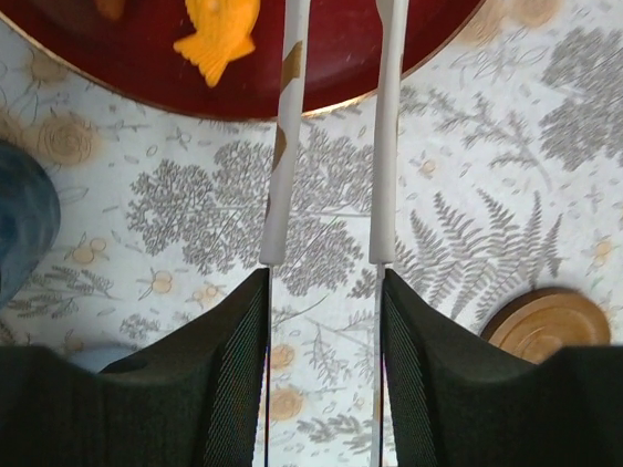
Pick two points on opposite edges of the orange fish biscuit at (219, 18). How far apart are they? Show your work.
Real size ≈ 3.2 cm
Edges: (187, 11), (252, 26)
Size in the image = √((252 − 187)² + (26 − 11)²) = 67 px
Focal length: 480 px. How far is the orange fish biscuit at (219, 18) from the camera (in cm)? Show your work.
Depth = focal length × real size / size in the image = 480 × 3.2 / 67 = 22.9 cm
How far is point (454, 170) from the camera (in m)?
0.30
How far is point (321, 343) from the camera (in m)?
0.33
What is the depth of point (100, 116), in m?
0.26
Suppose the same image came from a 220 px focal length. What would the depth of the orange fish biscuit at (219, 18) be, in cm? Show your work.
Depth = focal length × real size / size in the image = 220 × 3.2 / 67 = 10.5 cm
